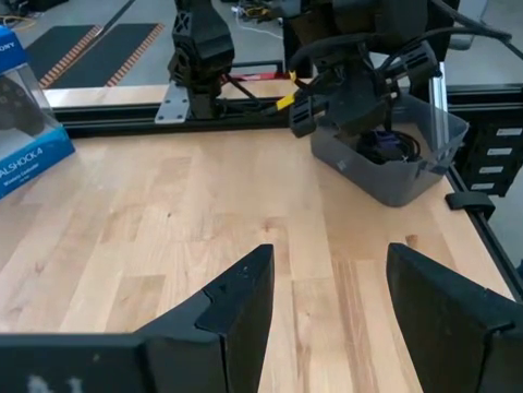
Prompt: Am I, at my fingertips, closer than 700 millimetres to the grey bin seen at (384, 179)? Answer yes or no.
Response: yes

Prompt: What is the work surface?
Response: A light wooden tabletop.

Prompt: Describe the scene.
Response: Two dark gripper fingers reach over a light wooden tabletop that is mostly clear. At the back are black robotic parts with cables and a grey plastic bin holding items. A blue box with a clear window sits at the left edge.

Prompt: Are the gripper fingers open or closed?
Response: Open.

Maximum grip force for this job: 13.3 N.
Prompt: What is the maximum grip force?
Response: The maximum grip force is 13.3 N.

